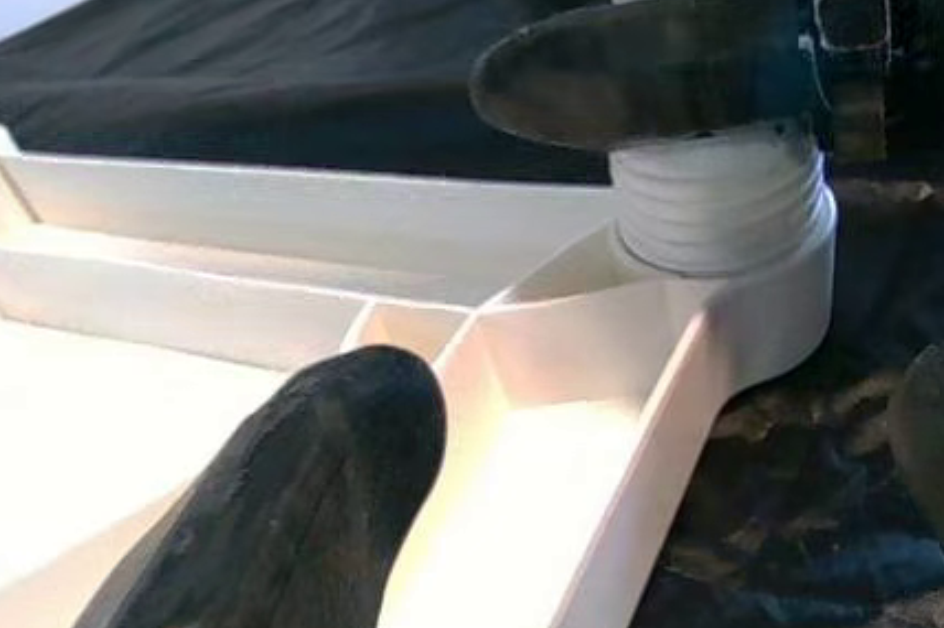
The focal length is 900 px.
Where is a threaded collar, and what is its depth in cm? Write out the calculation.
Position in the image: (720, 210)
Edges: (613, 224), (828, 186)
Size in the image = sqrt((828 - 613)**2 + (224 - 186)**2) = 218 px
Physical size ~ 4.9 cm
Depth = focal length * physical size / size in the image = 900 * 4.9 / 218 = 20.2 cm
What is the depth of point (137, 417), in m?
0.242
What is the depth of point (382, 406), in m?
0.087
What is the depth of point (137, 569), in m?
0.062
